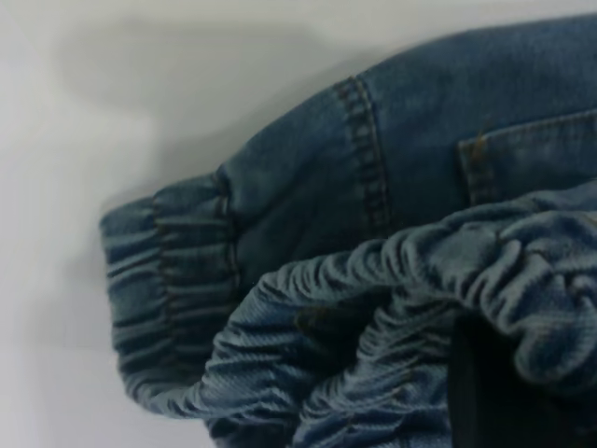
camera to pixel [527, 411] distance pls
Roughly 0.091 metres.
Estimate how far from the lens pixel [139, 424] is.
Around 0.209 metres.
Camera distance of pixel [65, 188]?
About 0.193 metres from the camera.
